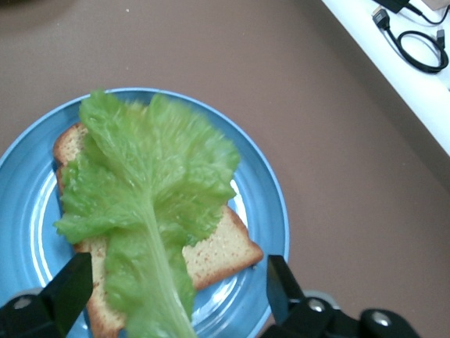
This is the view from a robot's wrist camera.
Prompt: how far do the fingers have to go forward to get to the lettuce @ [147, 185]
Roughly is fine.
Response: 3 cm

Prompt: If I want the jaws centered on the lettuce vertically in the wrist view, how far up or down do I go? Roughly is fine.
Response: 4 cm up

Prompt: Would you need to slide right to line up with the plate @ [20, 251]? Reply YES or NO.
Response: NO

Prompt: What is the lateral distance, with direction, from the gripper tips to the lettuce? Roughly is fine.
Response: 2 cm left

Prompt: Could you estimate how far the plate @ [20, 251] is from the camera? Roughly is fine.
Response: 18 cm

